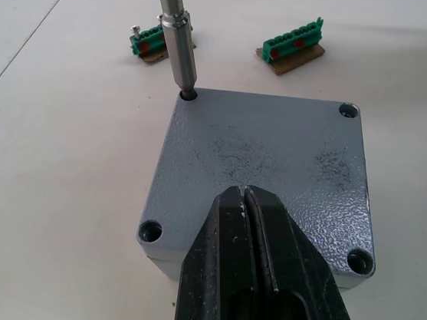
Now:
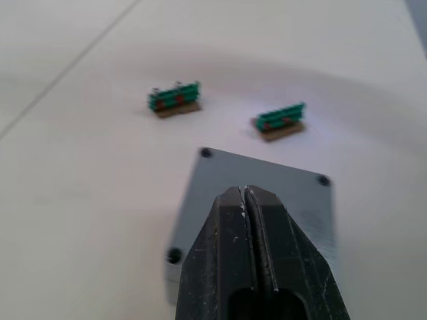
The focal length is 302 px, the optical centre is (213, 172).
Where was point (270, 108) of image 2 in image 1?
[279, 33]
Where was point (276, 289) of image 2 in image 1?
on the gripper
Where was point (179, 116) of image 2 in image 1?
[169, 58]
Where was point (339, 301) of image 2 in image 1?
on the gripper
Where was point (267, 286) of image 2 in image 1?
on the gripper
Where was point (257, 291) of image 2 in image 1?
on the gripper
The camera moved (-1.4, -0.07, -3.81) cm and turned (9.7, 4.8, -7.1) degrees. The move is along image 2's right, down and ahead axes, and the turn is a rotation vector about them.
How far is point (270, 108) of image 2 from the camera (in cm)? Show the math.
In image 1: (279, 33)
Lens distortion: small
Corrected for the turn = (279, 33) rotated by (-9.7, -4.8, 7.1) degrees = (262, 99)
Disparity in y = 99 - 108 = -9 px, too small to triangulate
Estimated depth: about 30.5 cm
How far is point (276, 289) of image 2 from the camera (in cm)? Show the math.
In image 1: it moves with the camera, so can't triangulate
Estimated depth: about 5.7 cm
